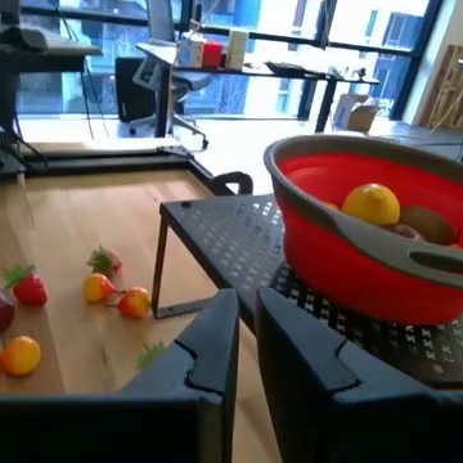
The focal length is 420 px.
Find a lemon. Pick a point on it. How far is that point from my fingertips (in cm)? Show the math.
Where the fingertips would meet: pixel (253, 303), depth ≈ 10.9 cm
Lemon: pixel (372, 203), depth ≈ 30.9 cm
Forward = object depth − fingertip depth = 30.9 − 10.9 = 20.0 cm
Right of the fingertips ≈ 10.8 cm
Down from the fingertips ≈ -3.9 cm
Distance = √(forward² + right² + down²) = √(20.0² + 10.8² + (-3.9)²) = 23.1 cm
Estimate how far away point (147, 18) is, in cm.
314.1
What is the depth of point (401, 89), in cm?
473.7
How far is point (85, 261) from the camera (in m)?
0.520
